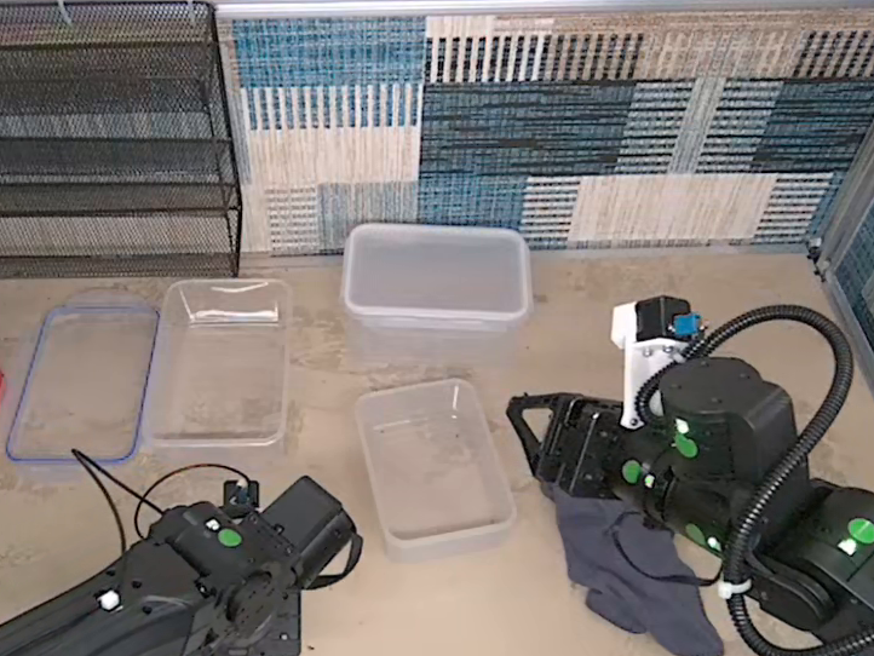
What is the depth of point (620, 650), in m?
0.894
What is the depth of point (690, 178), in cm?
118.5
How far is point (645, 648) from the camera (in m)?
0.882
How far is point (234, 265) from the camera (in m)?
1.107
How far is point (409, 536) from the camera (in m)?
0.913
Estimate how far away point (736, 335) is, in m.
0.612
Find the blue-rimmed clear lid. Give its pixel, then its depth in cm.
(86, 384), 111.4 cm
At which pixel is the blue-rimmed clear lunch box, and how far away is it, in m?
(219, 356), 1.134 m
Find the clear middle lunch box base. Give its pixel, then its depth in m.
(440, 481), 1.013 m
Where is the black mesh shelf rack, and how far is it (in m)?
(52, 137), 1.112 m
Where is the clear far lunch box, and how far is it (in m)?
(418, 293), 1.051 m
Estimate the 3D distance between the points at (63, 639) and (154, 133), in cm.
74.9
